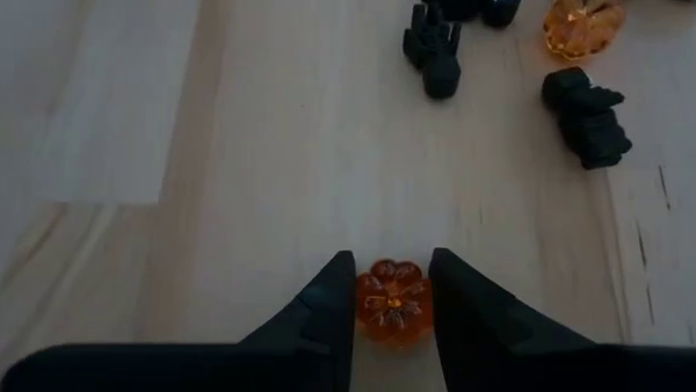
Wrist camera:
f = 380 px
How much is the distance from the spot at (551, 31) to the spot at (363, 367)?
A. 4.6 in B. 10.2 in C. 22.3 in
A
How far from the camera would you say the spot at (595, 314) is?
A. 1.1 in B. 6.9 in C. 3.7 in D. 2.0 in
C
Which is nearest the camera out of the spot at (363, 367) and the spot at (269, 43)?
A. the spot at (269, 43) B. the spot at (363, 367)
B
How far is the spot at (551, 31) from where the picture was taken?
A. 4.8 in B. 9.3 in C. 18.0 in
A
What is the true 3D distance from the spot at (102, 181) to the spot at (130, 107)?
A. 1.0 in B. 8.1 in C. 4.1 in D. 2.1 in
A
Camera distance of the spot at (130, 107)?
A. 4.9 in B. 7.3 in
A
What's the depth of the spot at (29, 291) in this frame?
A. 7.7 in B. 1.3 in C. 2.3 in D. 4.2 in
D
